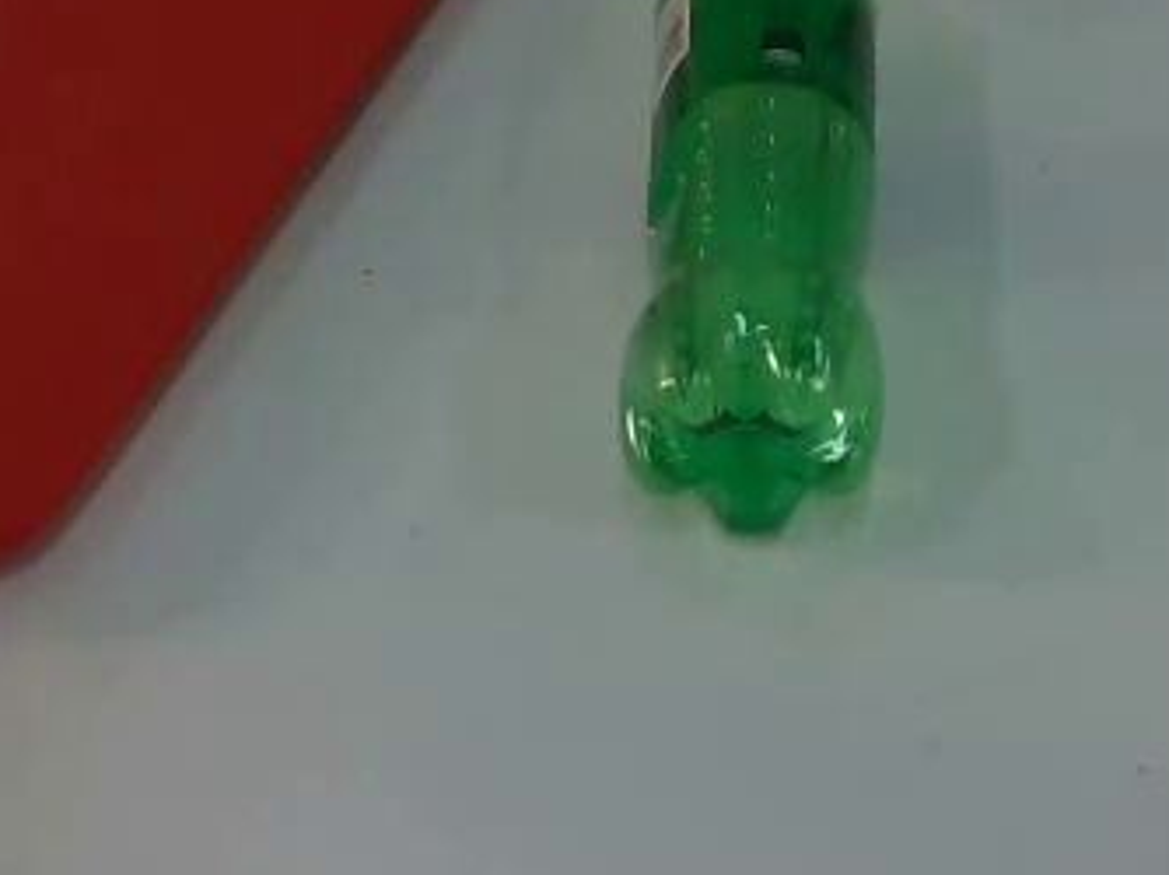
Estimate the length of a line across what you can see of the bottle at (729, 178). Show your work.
True size ≈ 5.6 cm
Opposite edges: (649, 178), (869, 178)
Apparent size = 869 - 649 = 220 px
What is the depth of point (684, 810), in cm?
45.6
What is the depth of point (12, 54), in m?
0.63
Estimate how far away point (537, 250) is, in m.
0.57
